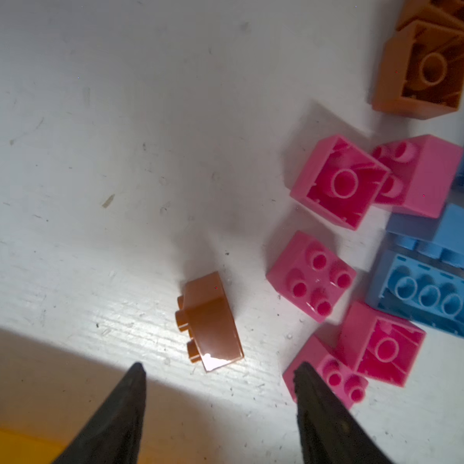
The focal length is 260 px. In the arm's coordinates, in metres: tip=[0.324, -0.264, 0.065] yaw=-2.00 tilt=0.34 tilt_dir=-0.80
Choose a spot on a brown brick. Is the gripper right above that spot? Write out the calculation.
Brown brick: at (211, 321)
Where the gripper would land: (210, 339)
Error right in the picture ≈ 0.001 m
Error up in the picture ≈ 0.008 m
Picture right, in the arm's axes = (cos(yaw), sin(yaw)) = (cos(-2.00), sin(-2.00)) = (-0.416, -0.909)
Picture up, in the arm's axes = (-sin(yaw), cos(yaw)) = (0.909, -0.416)
Move = error right × picture right + error up × picture up = 0.001 × (-0.416, -0.909) + 0.008 × (0.909, -0.416) = (0.007, -0.004) m
New position = tip + move = (0.324, -0.264) + (0.007, -0.004) = (0.331, -0.268) m
Length of the move = √(0.007² + (-0.004)²) = 0.008 m
Lined up (within 0.02 m)? 0.008 < 0.02, so yes
